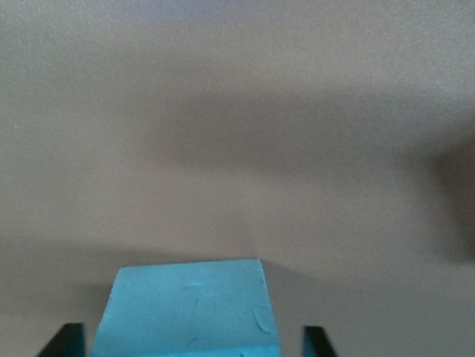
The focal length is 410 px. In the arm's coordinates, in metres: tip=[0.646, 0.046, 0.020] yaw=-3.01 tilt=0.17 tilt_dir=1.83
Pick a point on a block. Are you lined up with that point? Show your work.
Block: pixel (187, 352)
Going straight down, the gripper lands at: (197, 338)
Offset right in the picture ≈ -0.002 m
Offset up in the picture ≈ 0.018 m (measured parallel to the ground, though from here the point appears below the landing spot)
Picture right, in the arm's axes = (cos(yaw), sin(yaw)) = (cos(-3.01), sin(-3.01)) = (-0.991, -0.131)
Picture up, in the arm's axes = (-sin(yaw), cos(yaw)) = (0.131, -0.991)
Move = offset right · picture right + offset up · picture up = -0.002 · (-0.991, -0.131) + 0.018 · (0.131, -0.991) = (0.004, -0.018) m
New position = tip + move = (0.646, 0.046) + (0.004, -0.018) = (0.650, 0.028) m
Distance to move = √(0.004² + (-0.018)²) = 0.018 m
Lined up (within 0.02 m)? 0.018 < 0.02, so yes
